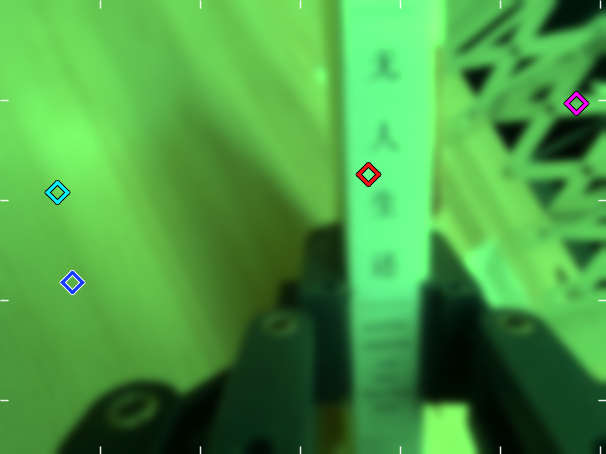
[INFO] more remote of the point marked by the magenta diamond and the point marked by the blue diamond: The point marked by the magenta diamond.
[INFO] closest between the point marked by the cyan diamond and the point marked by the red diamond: The point marked by the red diamond.
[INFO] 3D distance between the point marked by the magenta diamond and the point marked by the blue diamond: 35.5 centimeters.
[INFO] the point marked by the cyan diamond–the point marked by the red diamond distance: 11.4 centimeters.
